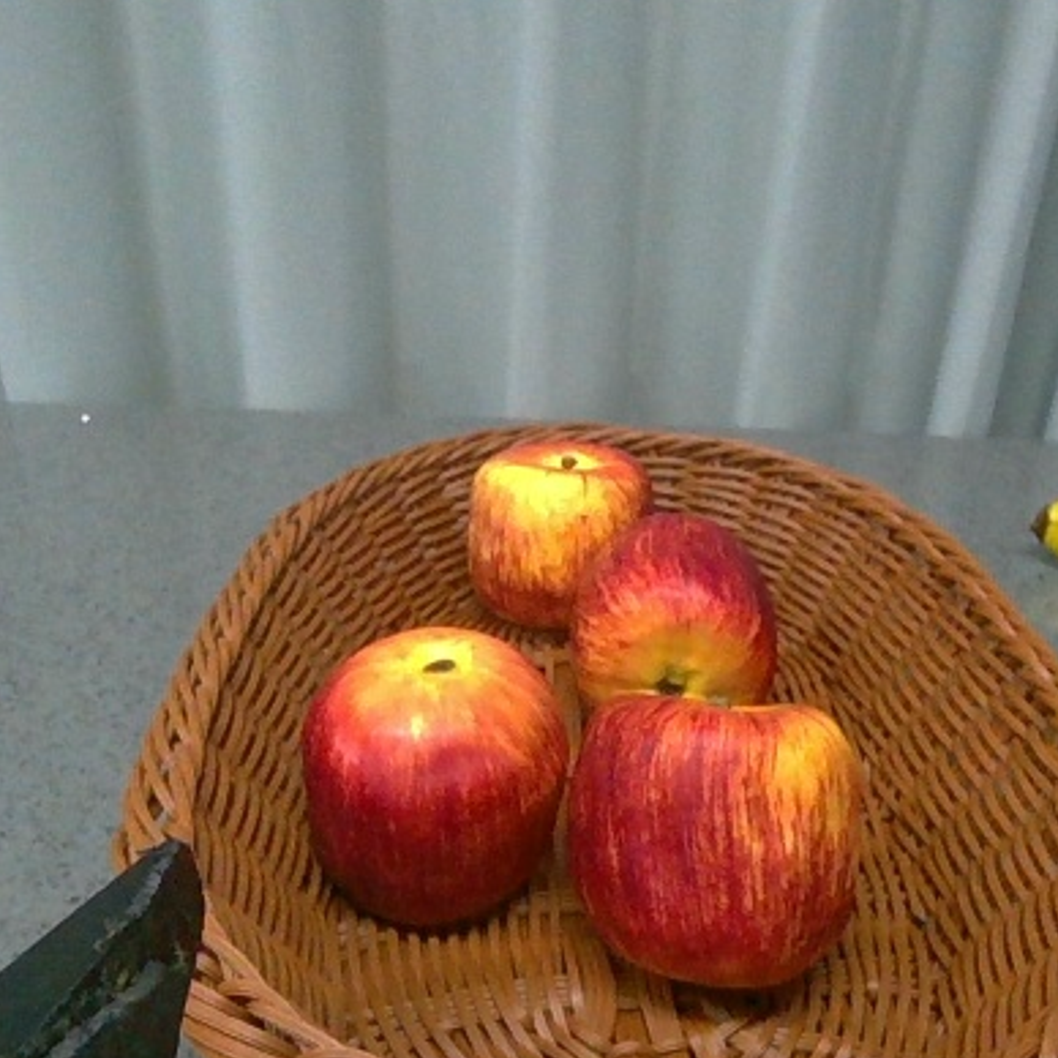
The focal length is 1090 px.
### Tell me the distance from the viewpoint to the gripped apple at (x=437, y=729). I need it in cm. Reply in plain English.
The depth is 25.6 cm.

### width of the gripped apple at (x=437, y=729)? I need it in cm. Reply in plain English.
Close to 6.3 cm.

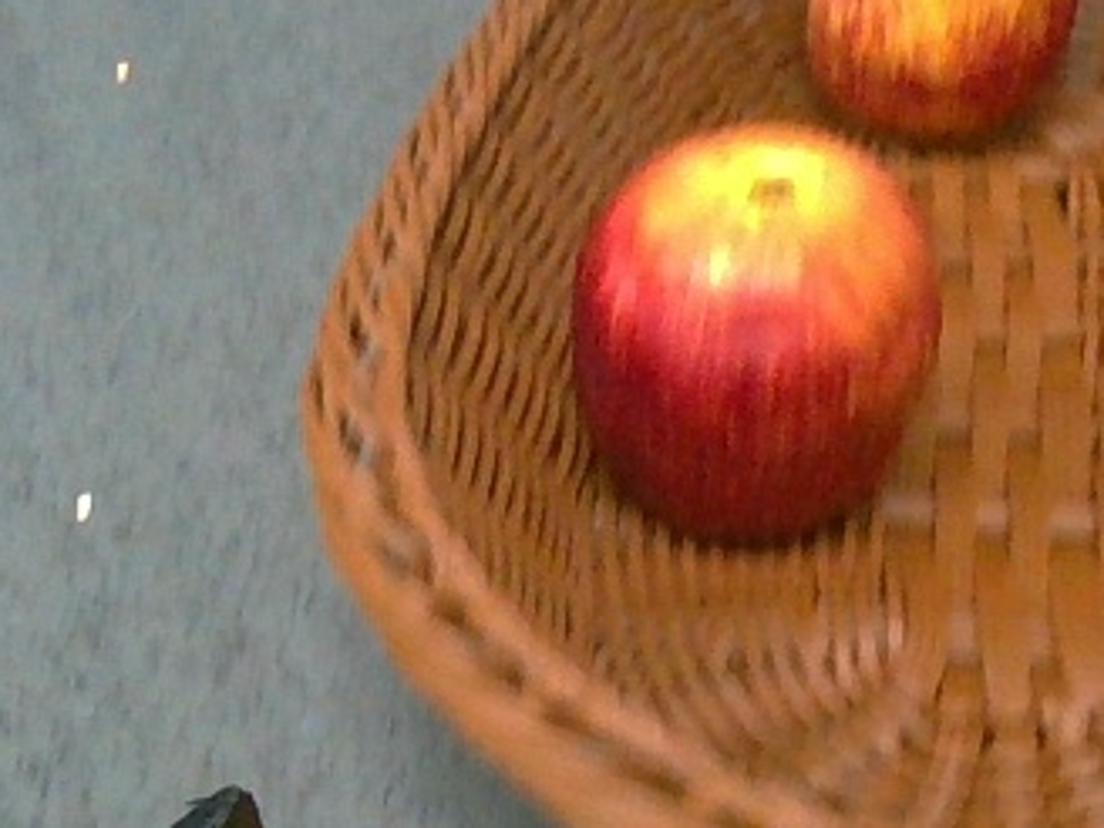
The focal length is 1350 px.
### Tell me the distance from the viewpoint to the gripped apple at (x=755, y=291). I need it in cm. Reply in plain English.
The depth is 22.6 cm.

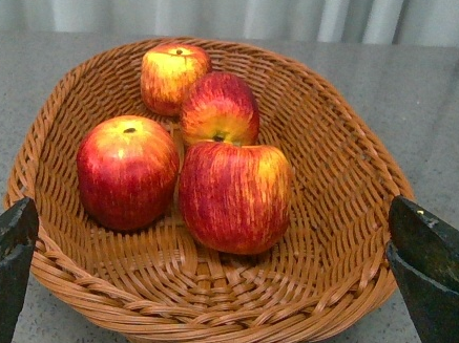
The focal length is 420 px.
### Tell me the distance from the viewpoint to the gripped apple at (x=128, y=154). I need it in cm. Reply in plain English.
The depth is 25.7 cm.

